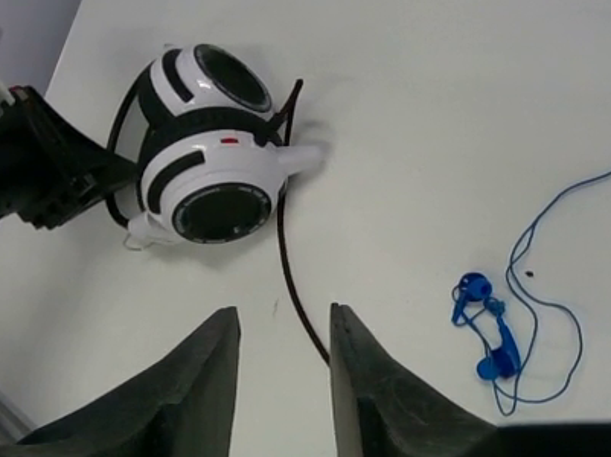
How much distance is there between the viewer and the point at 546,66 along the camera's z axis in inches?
13.50

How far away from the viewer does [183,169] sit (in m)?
0.371

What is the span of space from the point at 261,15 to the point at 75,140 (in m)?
0.183

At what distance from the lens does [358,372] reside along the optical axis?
99 millimetres

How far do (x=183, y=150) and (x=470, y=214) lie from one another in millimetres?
175

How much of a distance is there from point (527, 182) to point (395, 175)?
8.4 cm

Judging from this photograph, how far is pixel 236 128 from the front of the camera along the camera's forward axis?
1.260ft

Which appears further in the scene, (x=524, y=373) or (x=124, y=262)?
(x=124, y=262)

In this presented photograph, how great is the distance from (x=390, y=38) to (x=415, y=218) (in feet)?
0.439

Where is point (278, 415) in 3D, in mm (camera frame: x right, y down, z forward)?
(-18, 122, 389)

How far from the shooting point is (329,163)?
41.9cm

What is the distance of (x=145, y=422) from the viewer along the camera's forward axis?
77 mm

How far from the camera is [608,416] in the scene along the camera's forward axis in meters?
0.278

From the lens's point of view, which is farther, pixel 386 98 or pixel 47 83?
pixel 47 83

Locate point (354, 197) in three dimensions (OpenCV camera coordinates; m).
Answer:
(0.032, -0.020, 0.399)

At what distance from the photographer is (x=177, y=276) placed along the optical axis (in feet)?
1.578

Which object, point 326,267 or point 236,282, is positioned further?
point 236,282

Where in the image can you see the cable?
(288, 282)
